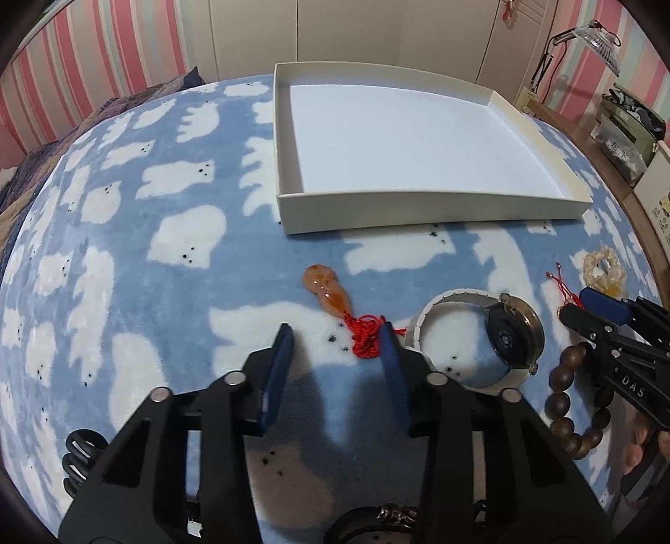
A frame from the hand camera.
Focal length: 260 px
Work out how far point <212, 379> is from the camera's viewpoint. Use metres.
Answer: approximately 0.110 metres
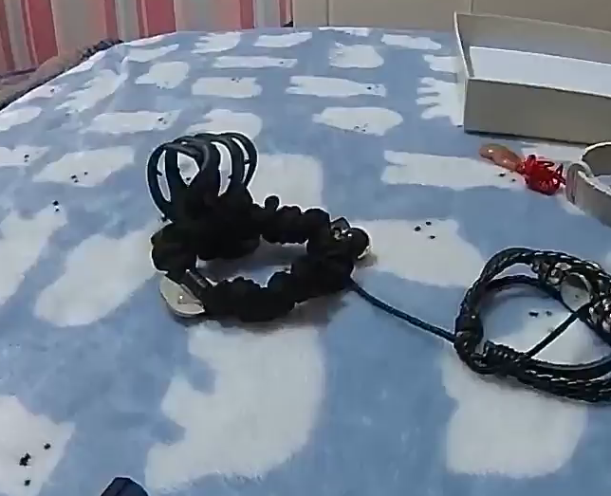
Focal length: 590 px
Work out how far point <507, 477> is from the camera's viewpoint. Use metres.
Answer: approximately 0.140 metres
